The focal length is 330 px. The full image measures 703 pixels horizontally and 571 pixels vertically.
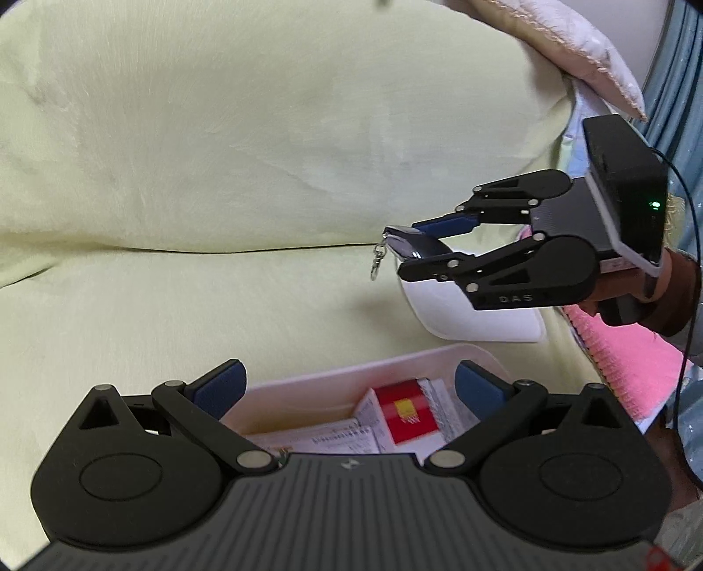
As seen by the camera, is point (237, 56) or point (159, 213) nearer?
point (237, 56)

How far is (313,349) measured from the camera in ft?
1.37

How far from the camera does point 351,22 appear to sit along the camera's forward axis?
32.2 cm

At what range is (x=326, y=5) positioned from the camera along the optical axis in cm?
30.0

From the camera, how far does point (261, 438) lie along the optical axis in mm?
246

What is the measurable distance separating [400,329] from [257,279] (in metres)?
0.23

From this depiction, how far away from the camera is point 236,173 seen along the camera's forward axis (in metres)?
0.41

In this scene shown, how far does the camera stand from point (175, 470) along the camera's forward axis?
49 millimetres

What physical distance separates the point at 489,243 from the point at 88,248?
0.81 m

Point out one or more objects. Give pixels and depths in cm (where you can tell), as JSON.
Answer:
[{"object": "sleeve", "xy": [677, 290]}, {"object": "cream box", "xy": [352, 374], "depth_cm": 25.9}, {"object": "pale pillow", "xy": [571, 48], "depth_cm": 33.1}, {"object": "white container", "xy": [483, 321], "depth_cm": 51.6}, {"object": "key fob", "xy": [407, 240], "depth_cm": 26.3}]

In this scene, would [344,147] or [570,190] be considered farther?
[344,147]

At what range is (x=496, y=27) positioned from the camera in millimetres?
444

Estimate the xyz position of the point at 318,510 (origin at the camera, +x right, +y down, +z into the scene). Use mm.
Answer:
(-6, 38, 43)

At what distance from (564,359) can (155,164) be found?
74.0cm

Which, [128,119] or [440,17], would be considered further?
[440,17]

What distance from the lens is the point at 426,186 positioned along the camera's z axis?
530mm

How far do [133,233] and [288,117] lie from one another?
29.8 centimetres

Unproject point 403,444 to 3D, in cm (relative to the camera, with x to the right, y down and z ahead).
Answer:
(3.9, 13.0, 23.0)
